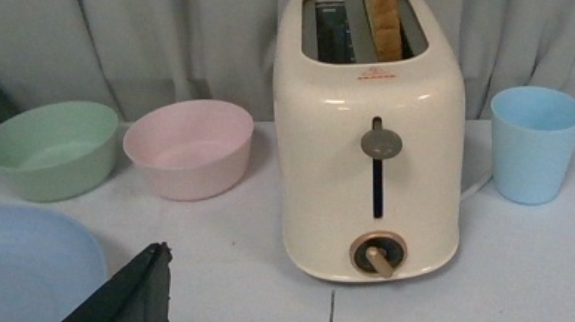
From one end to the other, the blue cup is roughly 10.4 centimetres.
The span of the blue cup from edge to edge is 6.6 centimetres.
